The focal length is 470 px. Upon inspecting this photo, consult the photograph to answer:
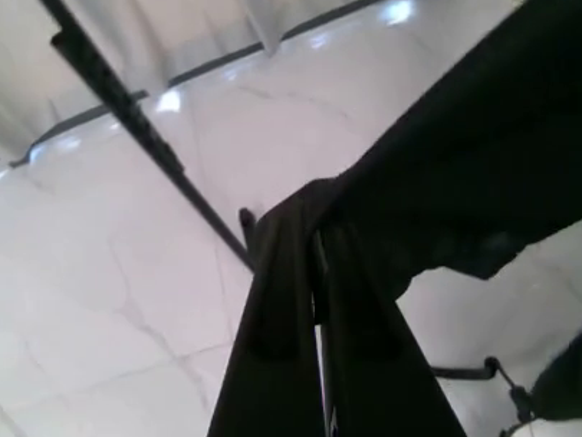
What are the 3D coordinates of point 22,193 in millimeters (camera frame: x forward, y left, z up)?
(1518, 898, 84)

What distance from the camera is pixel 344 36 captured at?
58.65 inches

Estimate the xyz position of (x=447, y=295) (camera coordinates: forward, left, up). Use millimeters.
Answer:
(1028, -340, -168)

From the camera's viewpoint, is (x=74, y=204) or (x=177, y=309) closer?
(x=177, y=309)

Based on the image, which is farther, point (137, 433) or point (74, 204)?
point (74, 204)

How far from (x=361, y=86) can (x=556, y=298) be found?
2.478 ft

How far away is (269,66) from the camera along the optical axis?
1.508 meters

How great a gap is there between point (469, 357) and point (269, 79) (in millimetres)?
986

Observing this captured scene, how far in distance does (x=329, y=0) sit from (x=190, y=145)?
63.3 centimetres

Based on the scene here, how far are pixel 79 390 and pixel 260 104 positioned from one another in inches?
37.17

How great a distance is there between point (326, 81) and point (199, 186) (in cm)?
49.5

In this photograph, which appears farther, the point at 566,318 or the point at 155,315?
the point at 155,315

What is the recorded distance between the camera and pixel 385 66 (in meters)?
1.387

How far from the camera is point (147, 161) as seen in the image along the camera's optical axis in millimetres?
1444

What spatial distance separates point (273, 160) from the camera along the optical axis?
4.346 feet

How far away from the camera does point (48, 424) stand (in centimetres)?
110.3

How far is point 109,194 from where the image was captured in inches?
55.89

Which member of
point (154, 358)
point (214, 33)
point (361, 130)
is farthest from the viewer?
point (214, 33)

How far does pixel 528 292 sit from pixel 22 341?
4.168 ft

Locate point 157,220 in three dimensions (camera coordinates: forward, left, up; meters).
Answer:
(1.327, 0.381, -0.007)

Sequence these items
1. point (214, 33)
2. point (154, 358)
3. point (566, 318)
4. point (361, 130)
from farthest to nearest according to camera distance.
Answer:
point (214, 33)
point (361, 130)
point (154, 358)
point (566, 318)

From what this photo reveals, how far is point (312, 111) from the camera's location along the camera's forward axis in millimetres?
1376

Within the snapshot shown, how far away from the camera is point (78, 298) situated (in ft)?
4.143
